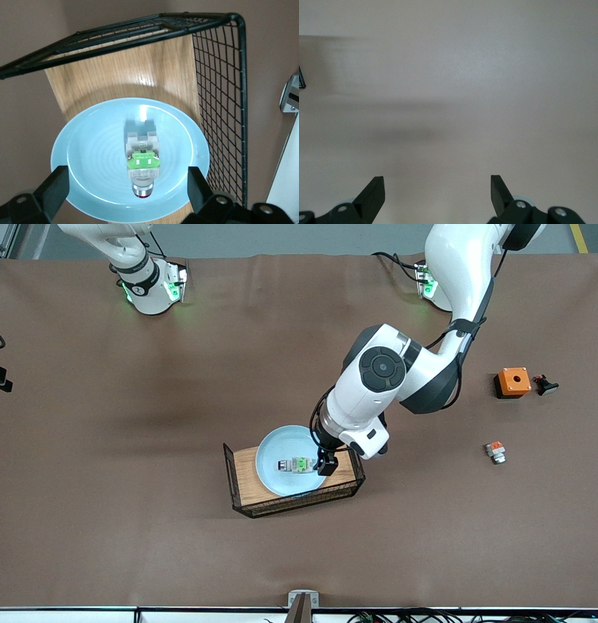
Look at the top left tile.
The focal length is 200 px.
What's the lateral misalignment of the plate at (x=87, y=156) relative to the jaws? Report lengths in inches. 2.2 in left
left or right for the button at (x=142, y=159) Right
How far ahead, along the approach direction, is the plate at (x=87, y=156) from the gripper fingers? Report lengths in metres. 0.082 m
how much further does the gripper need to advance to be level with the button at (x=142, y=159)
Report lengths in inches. 2.1 in
